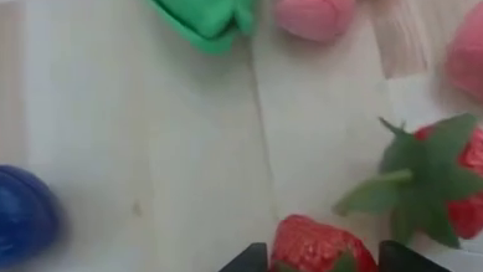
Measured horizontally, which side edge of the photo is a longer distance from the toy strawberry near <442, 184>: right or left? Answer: left
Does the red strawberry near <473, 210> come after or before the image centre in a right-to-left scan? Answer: before
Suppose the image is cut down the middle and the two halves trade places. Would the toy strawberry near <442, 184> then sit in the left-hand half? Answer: yes
